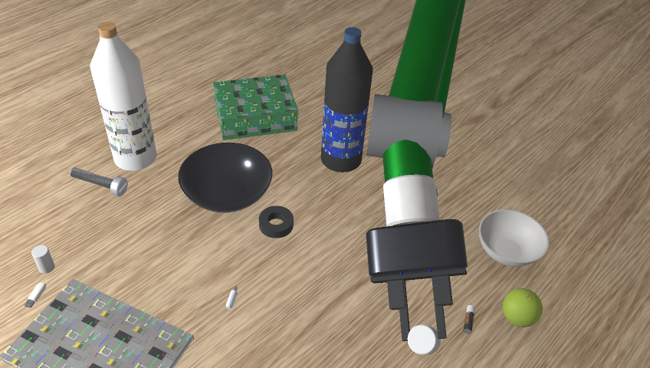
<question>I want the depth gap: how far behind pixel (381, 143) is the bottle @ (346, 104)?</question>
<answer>41.9 cm</answer>
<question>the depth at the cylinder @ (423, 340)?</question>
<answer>73.1 cm</answer>
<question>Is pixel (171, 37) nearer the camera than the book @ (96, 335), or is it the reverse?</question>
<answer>The book @ (96, 335)</answer>
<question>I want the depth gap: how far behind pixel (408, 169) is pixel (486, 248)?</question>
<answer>38.6 cm</answer>
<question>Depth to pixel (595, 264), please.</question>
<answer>119.9 cm</answer>
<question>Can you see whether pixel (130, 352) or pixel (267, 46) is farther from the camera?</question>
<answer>Pixel (267, 46)</answer>
